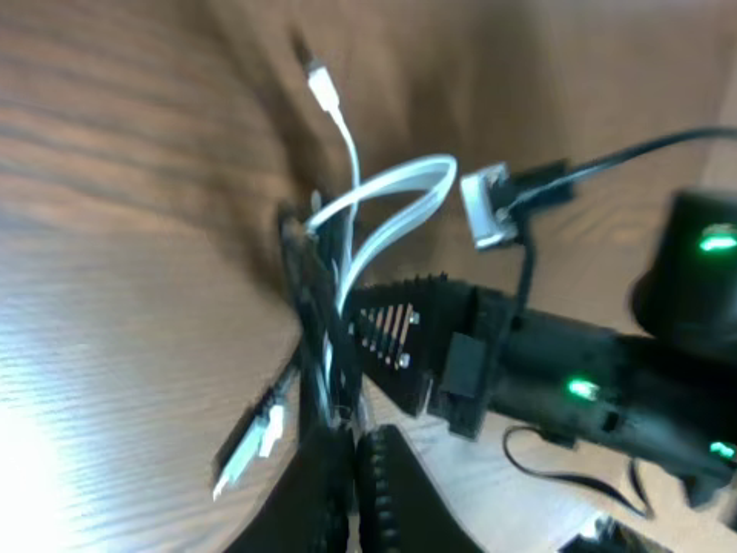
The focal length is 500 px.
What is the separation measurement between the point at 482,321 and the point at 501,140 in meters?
0.22

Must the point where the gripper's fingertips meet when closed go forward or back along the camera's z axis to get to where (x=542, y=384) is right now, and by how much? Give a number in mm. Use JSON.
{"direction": "forward", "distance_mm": 136}

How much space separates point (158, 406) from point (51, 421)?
0.05m

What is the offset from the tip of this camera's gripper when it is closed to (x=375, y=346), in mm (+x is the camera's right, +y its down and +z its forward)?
(7, 2, 160)

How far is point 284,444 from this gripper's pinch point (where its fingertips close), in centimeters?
24.1

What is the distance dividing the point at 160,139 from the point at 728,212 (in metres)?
0.24

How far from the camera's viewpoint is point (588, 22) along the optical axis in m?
0.43

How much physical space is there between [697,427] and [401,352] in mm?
131

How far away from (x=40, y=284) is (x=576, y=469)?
0.69m

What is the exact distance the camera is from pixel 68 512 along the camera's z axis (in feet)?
0.77

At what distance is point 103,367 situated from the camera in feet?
0.75

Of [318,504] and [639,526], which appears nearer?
[318,504]

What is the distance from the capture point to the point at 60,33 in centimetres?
18.8

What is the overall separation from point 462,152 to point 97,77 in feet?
0.80

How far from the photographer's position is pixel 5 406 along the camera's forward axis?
0.21 meters

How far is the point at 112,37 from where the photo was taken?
200 mm

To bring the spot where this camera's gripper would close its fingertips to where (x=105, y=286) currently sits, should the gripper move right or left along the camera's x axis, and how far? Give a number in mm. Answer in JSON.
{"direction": "left", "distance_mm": 116}

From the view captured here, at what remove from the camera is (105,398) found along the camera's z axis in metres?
0.23

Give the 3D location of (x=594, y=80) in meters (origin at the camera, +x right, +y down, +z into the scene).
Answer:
(0.209, -0.181, 0.464)

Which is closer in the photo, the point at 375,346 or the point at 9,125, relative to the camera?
the point at 9,125

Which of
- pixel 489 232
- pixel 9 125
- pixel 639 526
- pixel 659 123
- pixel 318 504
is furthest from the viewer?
pixel 639 526

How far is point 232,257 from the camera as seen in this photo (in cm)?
26.1

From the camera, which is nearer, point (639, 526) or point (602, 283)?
point (602, 283)

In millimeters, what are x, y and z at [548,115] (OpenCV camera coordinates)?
(153, -137, 428)

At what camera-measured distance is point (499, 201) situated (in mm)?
247

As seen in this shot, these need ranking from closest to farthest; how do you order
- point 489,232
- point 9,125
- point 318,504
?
point 318,504 → point 9,125 → point 489,232

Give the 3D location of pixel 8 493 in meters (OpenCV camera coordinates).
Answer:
(-0.160, 0.097, 0.215)
